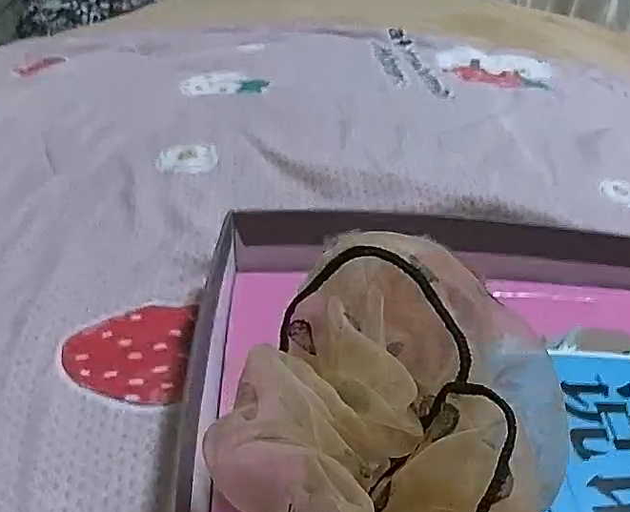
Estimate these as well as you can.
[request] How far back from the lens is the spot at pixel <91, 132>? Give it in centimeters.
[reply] 38.8 centimeters
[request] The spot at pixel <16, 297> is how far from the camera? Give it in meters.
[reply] 0.245 meters
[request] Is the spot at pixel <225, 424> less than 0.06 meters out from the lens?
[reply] no
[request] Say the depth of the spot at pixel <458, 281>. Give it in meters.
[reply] 0.129 meters
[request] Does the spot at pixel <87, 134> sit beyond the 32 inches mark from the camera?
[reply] no
